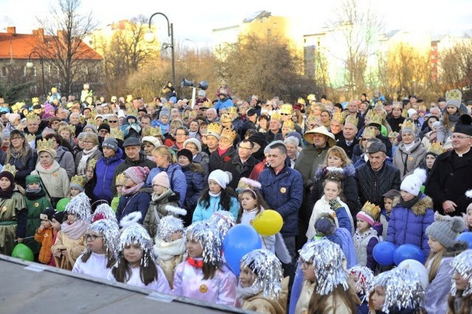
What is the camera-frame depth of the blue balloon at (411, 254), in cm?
595.3
